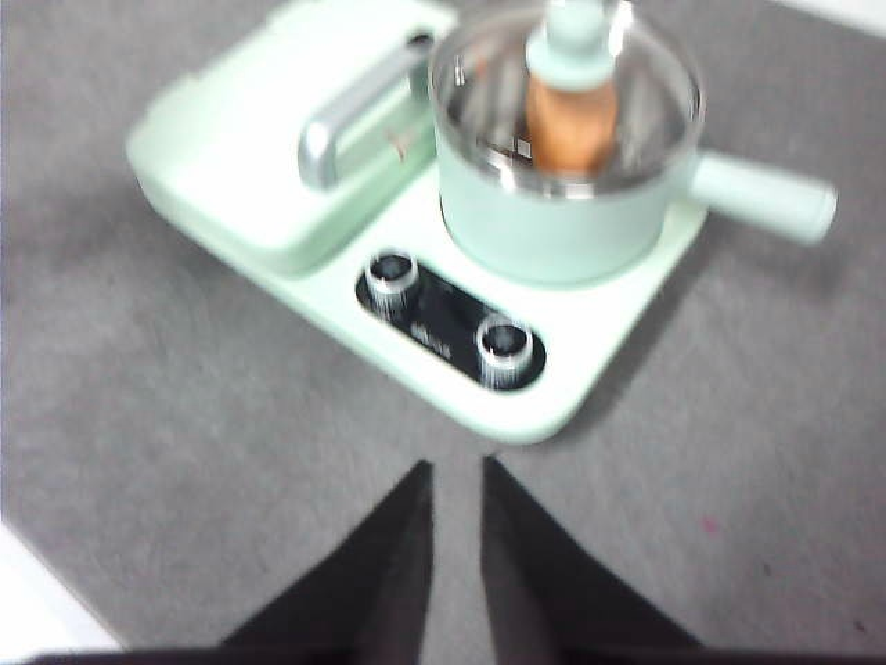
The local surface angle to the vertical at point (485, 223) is 2°.
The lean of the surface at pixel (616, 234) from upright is 1°.
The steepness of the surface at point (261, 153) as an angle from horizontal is 2°.
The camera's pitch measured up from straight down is 31°.
